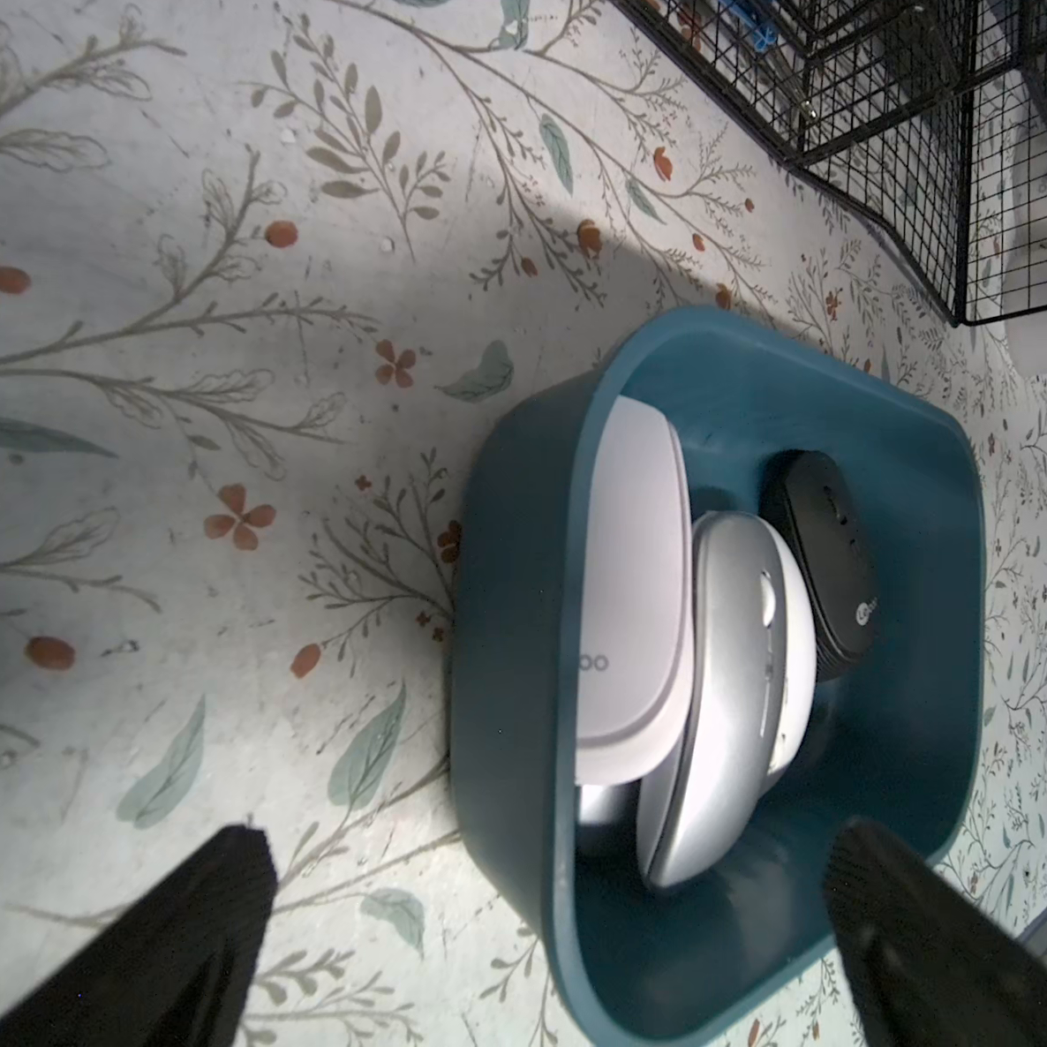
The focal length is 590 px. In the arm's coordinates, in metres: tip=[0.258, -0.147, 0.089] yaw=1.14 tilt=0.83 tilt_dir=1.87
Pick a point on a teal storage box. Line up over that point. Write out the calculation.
Teal storage box: pixel (662, 964)
Spot straight below the gripper: (356, 735)
Gap right in the picture ≈ 0.063 m
Gap up in the picture ≈ -0.057 m
Picture right, in the arm's axes = (cos(yaw), sin(yaw)) = (cos(1.14), sin(1.14)) = (0.418, 0.909)
Picture up, in the arm's axes = (-sin(yaw), cos(yaw)) = (-0.909, 0.418)
Move = gap right * picture right + gap up * picture up = 0.063 * (0.418, 0.909) + (-0.057) * (-0.909, 0.418) = (0.078, 0.033) m
Goal = tip + move = (0.258, -0.147) + (0.078, 0.033) = (0.336, -0.114) m
Distance to move = sqrt(0.078^2 + 0.033^2) = 0.085 m
Lined up before the move (within 0.02 m)? 0.085 >= 0.02, so no
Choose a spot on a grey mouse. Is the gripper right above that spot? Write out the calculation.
Grey mouse: pixel (704, 787)
Spot straight below the gripper: (356, 735)
Gap right in the picture ≈ 0.080 m
Gap up in the picture ≈ -0.017 m
Picture right, in the arm's axes = (cos(yaw), sin(yaw)) = (cos(1.14), sin(1.14)) = (0.418, 0.909)
Picture up, in the arm's axes = (-sin(yaw), cos(yaw)) = (-0.909, 0.418)
Move = gap right * picture right + gap up * picture up = 0.080 * (0.418, 0.909) + (-0.017) * (-0.909, 0.418) = (0.049, 0.066) m
Goal = tip + move = (0.258, -0.147) + (0.049, 0.066) = (0.307, -0.081) m
Distance to move = sqrt(0.049^2 + 0.066^2) = 0.082 m
Lined up (within 0.02 m)? 0.082 >= 0.02, so no
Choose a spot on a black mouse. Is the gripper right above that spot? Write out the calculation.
Black mouse: pixel (809, 511)
Spot straight below the gripper: (356, 735)
Gap right in the picture ≈ 0.189 m
Gap up in the picture ≈ 0.059 m
Picture right, in the arm's axes = (cos(yaw), sin(yaw)) = (cos(1.14), sin(1.14)) = (0.418, 0.909)
Picture up, in the arm's axes = (-sin(yaw), cos(yaw)) = (-0.909, 0.418)
Move = gap right * picture right + gap up * picture up = 0.189 * (0.418, 0.909) + 0.059 * (-0.909, 0.418) = (0.025, 0.196) m
Goal = tip + move = (0.258, -0.147) + (0.025, 0.196) = (0.283, 0.049) m
Distance to move = sqrt(0.025^2 + 0.196^2) = 0.198 m
Lined up (within 0.02 m)? 0.198 >= 0.02, so no
